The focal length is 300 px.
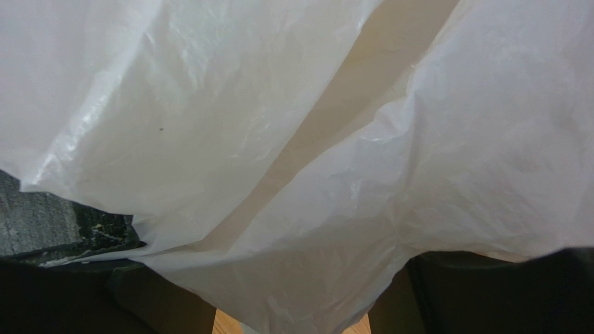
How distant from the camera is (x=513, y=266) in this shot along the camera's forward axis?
0.041 m

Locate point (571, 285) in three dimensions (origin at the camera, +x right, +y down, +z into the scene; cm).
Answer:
(3.2, 1.4, 3.4)

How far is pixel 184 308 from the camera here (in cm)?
8.2

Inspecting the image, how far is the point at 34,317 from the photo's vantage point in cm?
4.0

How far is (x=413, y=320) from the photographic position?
0.233 ft

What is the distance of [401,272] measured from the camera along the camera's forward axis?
0.078m

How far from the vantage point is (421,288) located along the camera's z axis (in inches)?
2.61

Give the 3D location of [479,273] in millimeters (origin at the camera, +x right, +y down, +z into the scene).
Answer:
(28, 16, 45)

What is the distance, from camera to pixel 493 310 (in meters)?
0.047

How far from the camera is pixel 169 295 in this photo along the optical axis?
7.3 cm

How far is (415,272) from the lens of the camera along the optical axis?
7.0cm
